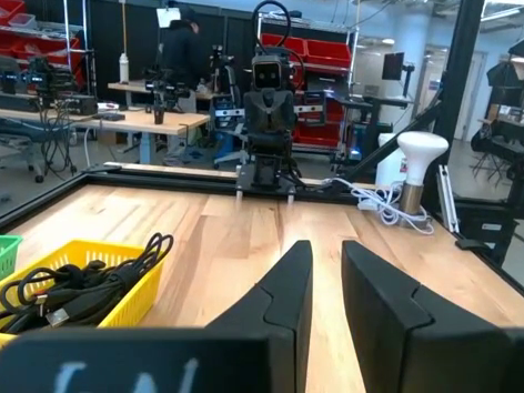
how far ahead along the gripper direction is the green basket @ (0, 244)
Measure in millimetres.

Along the tool axis, the green basket @ (0, 244) sits beyond the tool tip by 238 millimetres.

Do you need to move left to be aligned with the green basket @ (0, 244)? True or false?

true

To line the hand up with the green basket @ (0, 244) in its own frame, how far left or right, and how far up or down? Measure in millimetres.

In the end effector's frame, pointing the fingers straight at the green basket @ (0, 244) calls for a shift of 323 millimetres to the left and 120 millimetres down.

